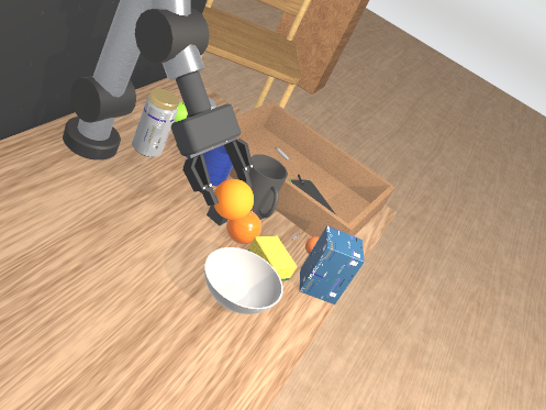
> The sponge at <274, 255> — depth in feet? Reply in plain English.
Roughly 4.0 feet from the viewpoint.
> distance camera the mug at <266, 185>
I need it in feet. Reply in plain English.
Estimated at 4.3 feet.
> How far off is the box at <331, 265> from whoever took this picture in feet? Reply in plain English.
The camera is 3.9 feet from the box at <331, 265>.
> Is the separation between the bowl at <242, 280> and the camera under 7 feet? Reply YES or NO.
YES
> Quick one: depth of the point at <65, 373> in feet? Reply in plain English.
About 2.9 feet from the camera.
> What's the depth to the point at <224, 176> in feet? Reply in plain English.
4.6 feet.
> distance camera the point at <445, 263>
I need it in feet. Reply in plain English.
Its depth is about 9.1 feet.
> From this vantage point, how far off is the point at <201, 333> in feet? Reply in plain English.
The camera is 3.4 feet from the point at <201, 333>.
